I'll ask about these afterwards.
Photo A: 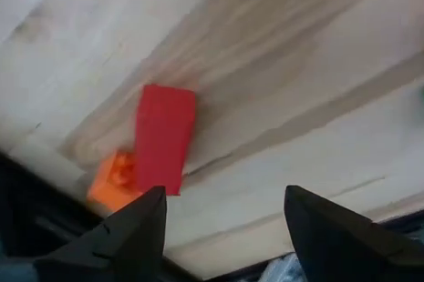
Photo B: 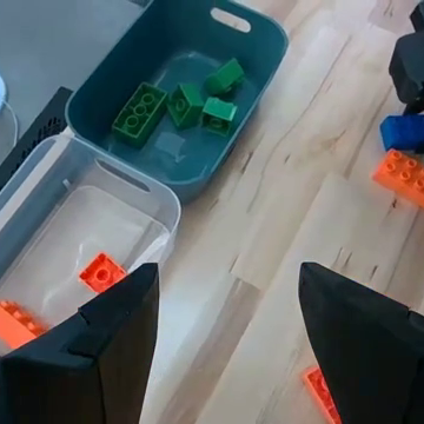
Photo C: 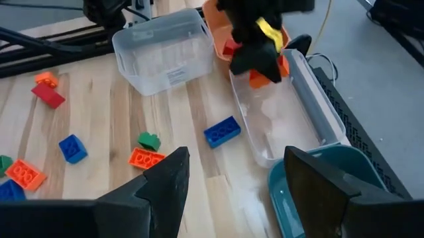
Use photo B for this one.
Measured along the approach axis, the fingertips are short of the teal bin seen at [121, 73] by 317 mm.
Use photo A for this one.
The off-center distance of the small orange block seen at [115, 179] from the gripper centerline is 63 mm to the left.
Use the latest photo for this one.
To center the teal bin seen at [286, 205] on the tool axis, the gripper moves 107 mm to the right and 198 mm down.
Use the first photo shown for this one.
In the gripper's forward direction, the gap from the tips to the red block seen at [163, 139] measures 60 mm.
